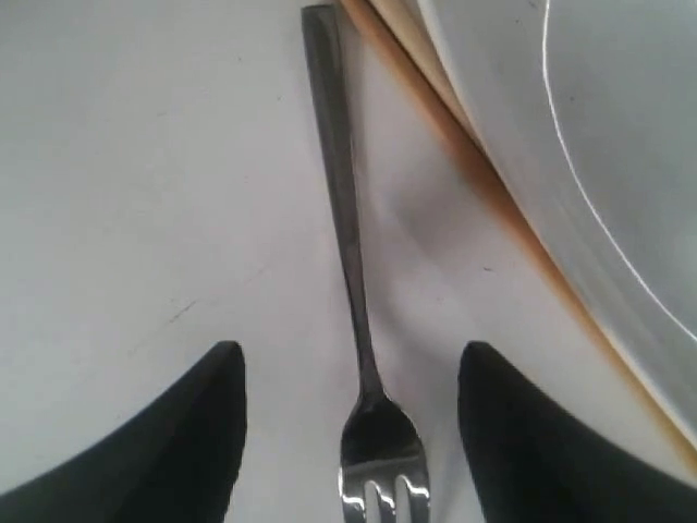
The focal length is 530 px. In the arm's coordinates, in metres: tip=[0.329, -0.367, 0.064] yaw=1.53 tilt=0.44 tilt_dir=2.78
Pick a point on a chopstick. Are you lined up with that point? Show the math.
Chopstick: at (471, 160)
Spot straight below the gripper: (336, 357)
Error right in the image ≈ 0.038 m
Error up in the image ≈ 0.056 m
Image right, in the arm's axes = (cos(yaw), sin(yaw)) = (cos(1.53), sin(1.53)) = (0.041, 0.999)
Image up, in the arm's axes = (-sin(yaw), cos(yaw)) = (-0.999, 0.041)
Move = error right × image right + error up × image up = 0.038 × (0.041, 0.999) + 0.056 × (-0.999, 0.041) = (-0.054, 0.040) m
Target = tip + move = (0.329, -0.367) + (-0.054, 0.040) = (0.275, -0.327) m
Length of the move = √((-0.054)² + 0.040²) = 0.067 m
Lined up (within 0.02 m)? 0.067 ≥ 0.02, so no
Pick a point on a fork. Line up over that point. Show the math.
Fork: at (383, 454)
Spot straight below the gripper: (336, 357)
Error right in the image ≈ 0.012 m
Error up in the image ≈ -0.025 m
Image right, in the arm's axes = (cos(yaw), sin(yaw)) = (cos(1.53), sin(1.53)) = (0.041, 0.999)
Image up, in the arm's axes = (-sin(yaw), cos(yaw)) = (-0.999, 0.041)
Move = error right × image right + error up × image up = 0.012 × (0.041, 0.999) + (-0.025) × (-0.999, 0.041) = (0.025, 0.011) m
Target = tip + move = (0.329, -0.367) + (0.025, 0.011) = (0.354, -0.356) m
Length of the move = √(0.025² + 0.011²) = 0.027 m
Already lined up (within 0.02 m)? 0.027 ≥ 0.02, so no
